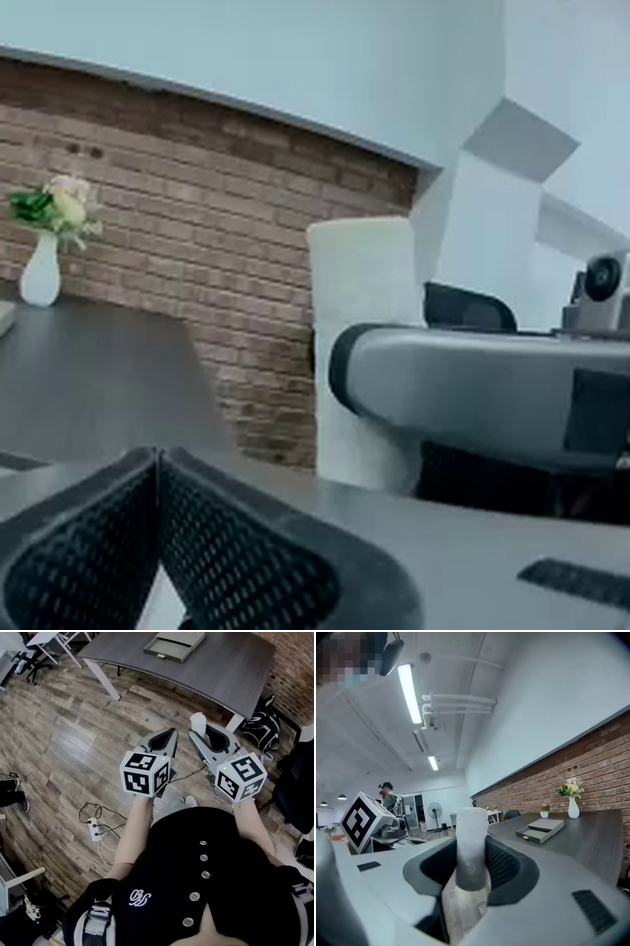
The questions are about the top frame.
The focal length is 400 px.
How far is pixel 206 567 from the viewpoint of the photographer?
0.09 metres

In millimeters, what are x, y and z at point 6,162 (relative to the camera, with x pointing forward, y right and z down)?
(859, -841, -428)

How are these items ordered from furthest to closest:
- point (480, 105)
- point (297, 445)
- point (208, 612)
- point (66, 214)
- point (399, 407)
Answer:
1. point (297, 445)
2. point (480, 105)
3. point (66, 214)
4. point (399, 407)
5. point (208, 612)

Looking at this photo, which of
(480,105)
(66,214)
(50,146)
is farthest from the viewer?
(480,105)

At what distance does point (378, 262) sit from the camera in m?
0.12

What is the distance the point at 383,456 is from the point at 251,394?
4.176 ft

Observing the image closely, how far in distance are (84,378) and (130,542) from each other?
629 millimetres

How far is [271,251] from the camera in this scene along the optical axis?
49.94 inches

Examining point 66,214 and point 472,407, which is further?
point 66,214

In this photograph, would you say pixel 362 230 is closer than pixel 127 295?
Yes

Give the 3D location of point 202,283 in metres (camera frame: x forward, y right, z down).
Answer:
(1.203, -0.329, -0.090)

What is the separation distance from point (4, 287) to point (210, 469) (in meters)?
1.13

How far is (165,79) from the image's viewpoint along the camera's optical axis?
895 millimetres

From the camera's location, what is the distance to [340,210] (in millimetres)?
1336

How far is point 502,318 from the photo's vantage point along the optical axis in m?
1.31

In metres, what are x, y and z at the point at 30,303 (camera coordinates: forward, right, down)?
(0.845, -0.694, -0.012)

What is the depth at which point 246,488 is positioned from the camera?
0.09 metres

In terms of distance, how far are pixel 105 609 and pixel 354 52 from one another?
1.32 m

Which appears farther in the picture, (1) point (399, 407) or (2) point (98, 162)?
(2) point (98, 162)

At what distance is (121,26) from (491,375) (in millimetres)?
1145

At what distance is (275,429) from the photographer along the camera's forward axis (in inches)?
56.79

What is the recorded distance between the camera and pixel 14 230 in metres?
0.92

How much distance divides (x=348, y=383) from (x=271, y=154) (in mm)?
1191
